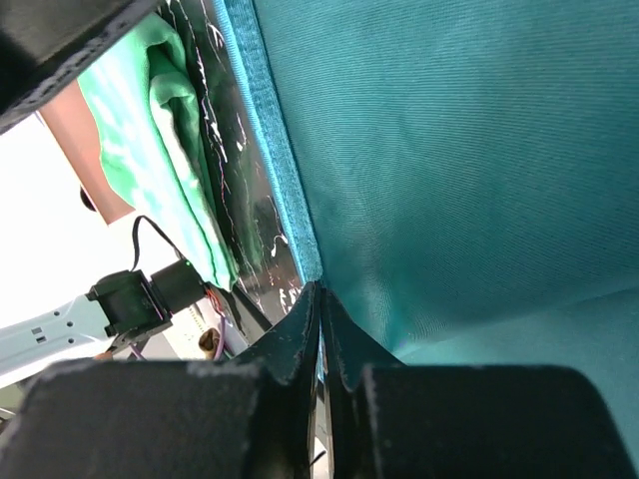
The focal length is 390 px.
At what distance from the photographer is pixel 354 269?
0.152m

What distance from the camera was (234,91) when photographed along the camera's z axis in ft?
0.616

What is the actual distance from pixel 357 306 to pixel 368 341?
71 millimetres

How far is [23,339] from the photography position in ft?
1.325

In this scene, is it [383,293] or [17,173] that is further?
[17,173]

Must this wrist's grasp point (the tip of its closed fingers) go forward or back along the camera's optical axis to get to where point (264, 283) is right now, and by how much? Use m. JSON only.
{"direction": "forward", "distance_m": 0.173}

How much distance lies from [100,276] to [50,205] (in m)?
0.187

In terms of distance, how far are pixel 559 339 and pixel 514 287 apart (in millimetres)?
16

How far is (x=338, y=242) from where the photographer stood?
15.1 centimetres

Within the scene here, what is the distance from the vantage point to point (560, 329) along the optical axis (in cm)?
9.1

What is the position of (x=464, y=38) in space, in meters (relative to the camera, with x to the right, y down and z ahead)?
(0.028, -0.041, 0.076)

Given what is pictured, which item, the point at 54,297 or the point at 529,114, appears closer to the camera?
the point at 529,114

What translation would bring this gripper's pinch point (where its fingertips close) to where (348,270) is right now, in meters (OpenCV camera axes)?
(0.012, -0.009, 0.006)

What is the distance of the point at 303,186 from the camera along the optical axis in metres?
0.148

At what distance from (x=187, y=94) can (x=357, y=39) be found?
6.04 inches

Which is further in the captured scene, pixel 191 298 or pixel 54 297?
pixel 54 297

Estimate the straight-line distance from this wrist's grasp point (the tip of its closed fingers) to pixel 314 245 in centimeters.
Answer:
2.0

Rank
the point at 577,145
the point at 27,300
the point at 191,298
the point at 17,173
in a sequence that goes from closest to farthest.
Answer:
the point at 577,145 → the point at 191,298 → the point at 17,173 → the point at 27,300

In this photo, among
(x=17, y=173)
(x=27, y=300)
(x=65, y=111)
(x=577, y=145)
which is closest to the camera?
(x=577, y=145)

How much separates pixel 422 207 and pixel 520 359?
0.050 meters

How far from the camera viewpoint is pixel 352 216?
137 mm

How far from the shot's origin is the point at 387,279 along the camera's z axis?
13.9 cm

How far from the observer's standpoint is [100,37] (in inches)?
3.66

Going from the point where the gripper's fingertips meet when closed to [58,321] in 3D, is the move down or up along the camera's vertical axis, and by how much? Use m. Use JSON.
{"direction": "down", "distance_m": 0.067}

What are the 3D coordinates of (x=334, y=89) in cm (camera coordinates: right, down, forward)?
(0.3, -4.6, 11.5)

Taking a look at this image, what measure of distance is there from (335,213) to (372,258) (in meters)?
0.021

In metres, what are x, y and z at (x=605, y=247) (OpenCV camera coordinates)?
(0.053, 0.001, 0.073)
